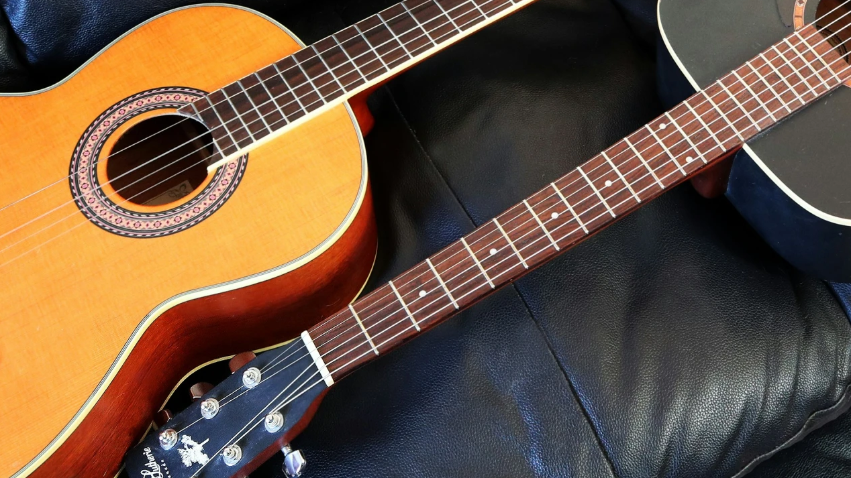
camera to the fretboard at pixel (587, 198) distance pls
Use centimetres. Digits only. 87.7
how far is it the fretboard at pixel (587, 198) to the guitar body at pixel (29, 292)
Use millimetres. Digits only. 413
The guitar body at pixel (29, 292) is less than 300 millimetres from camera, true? No
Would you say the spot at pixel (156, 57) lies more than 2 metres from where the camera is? No
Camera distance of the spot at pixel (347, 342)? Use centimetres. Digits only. 82.5
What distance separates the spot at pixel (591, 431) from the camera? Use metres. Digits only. 0.886
